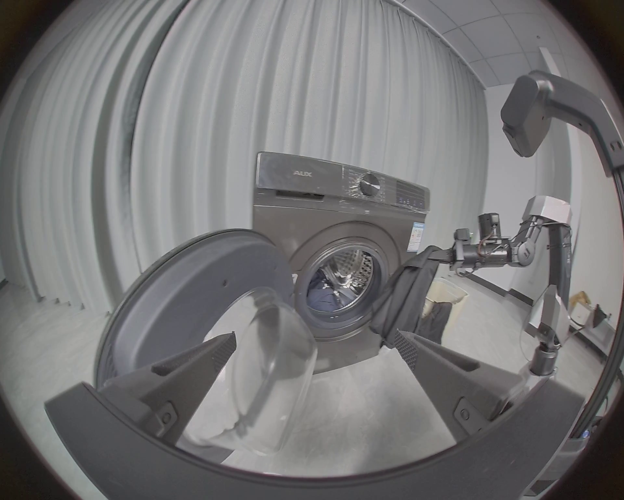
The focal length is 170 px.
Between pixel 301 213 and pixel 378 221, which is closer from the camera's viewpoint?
pixel 301 213

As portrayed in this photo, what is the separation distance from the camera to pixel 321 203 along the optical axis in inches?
16.37

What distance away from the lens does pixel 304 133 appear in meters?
0.873

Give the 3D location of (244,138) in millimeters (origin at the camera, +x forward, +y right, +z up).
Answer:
(739, -348, 573)

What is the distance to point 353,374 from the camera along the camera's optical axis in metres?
0.674

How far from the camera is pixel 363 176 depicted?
416mm

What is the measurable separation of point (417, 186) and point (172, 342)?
0.689 metres

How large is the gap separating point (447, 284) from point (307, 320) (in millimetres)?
1011

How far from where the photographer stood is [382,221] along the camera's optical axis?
490 mm

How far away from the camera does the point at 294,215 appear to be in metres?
0.408

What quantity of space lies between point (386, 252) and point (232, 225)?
0.792 meters

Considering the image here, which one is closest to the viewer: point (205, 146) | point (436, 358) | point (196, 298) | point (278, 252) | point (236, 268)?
point (436, 358)

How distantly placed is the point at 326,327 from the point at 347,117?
115.7 centimetres

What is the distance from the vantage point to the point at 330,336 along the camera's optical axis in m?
0.595

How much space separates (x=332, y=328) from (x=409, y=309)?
0.304m

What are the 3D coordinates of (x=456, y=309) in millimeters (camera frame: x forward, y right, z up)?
(770, 852, -359)

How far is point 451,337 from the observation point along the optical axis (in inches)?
34.54

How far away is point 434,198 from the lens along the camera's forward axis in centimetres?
128.0

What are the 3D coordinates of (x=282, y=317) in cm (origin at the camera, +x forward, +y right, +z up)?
(27.9, -5.1, -12.0)

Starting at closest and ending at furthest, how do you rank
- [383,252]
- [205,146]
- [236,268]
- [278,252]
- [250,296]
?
[236,268] → [250,296] → [278,252] → [383,252] → [205,146]

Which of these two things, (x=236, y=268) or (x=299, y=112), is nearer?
(x=236, y=268)

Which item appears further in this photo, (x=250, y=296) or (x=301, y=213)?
(x=301, y=213)

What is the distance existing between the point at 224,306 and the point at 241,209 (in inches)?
31.73
